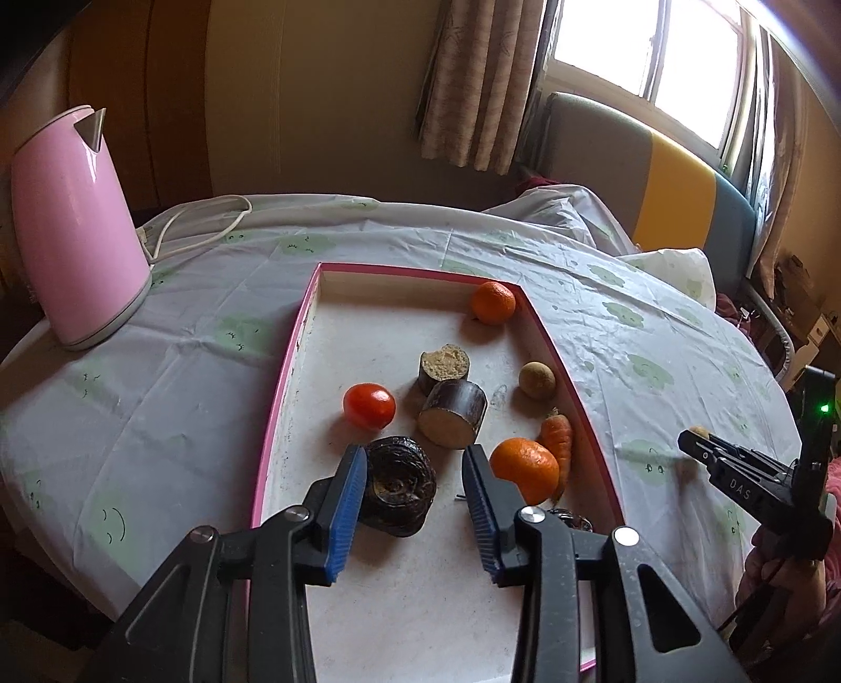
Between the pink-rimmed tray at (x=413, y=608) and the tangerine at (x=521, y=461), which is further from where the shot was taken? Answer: the tangerine
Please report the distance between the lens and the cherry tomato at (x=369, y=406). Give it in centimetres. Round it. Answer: 18 centimetres
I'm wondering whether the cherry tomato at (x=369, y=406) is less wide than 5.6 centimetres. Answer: yes
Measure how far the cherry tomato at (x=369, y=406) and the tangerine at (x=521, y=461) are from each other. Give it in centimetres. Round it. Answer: 9 centimetres
